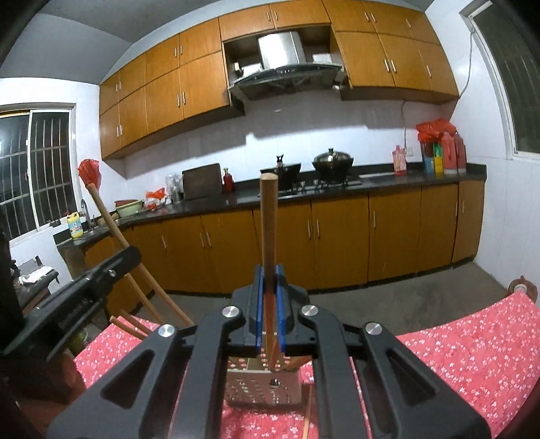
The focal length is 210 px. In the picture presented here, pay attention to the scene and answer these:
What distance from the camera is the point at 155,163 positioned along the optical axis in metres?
2.00

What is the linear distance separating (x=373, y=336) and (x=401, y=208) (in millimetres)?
1408

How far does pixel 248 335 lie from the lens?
0.07 metres

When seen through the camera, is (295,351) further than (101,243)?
No

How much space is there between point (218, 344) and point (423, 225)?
1.58 m

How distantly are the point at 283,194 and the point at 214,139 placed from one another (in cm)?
98.4

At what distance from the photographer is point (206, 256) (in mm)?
1505

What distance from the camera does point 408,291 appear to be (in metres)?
1.21

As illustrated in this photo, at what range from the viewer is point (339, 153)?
137.3cm

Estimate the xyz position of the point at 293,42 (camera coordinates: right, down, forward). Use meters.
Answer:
(0.196, -1.413, 1.191)

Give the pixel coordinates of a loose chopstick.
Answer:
(307,415)

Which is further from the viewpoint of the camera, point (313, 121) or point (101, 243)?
point (313, 121)

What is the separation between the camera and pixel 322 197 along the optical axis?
1.26 meters

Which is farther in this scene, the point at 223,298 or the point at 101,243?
the point at 223,298

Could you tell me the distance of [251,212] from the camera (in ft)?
4.43

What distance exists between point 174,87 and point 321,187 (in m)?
1.48

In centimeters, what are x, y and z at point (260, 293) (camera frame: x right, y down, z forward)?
(-0.4, 3.4, 9.4)

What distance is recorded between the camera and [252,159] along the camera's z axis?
182.4 centimetres
